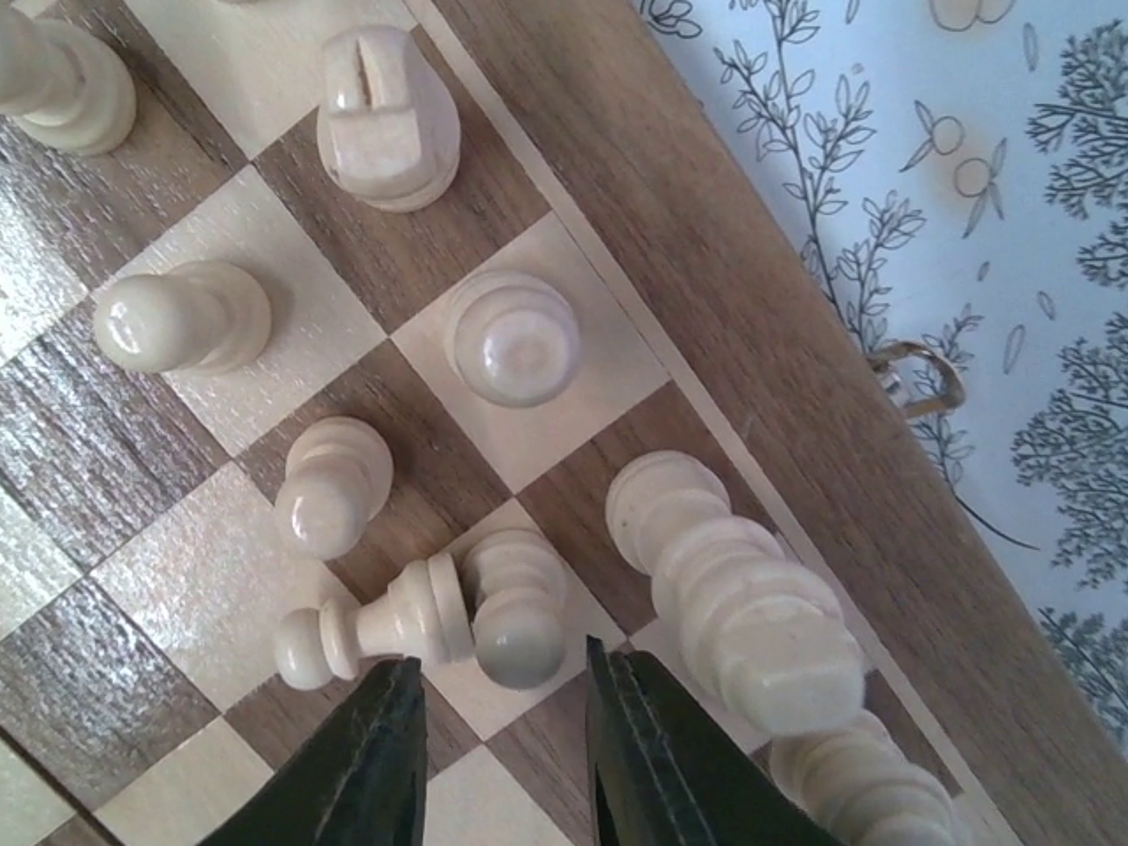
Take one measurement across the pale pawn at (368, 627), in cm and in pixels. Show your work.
Actual size ~ 2.8 cm
Endpoints: (275, 651), (463, 604)
Size in pixels = sqrt((463 - 275)**2 + (651 - 604)**2) = 194 px
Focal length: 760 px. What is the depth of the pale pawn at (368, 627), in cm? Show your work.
Depth = focal length * actual size / size in pixels = 760 * 2.8 / 194 = 11.0 cm
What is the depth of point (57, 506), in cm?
11.3
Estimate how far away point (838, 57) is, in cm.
12.9
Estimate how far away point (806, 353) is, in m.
0.114
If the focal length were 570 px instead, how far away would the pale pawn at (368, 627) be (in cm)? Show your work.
Depth = focal length * actual size / size in pixels = 570 * 2.8 / 194 = 8.2 cm
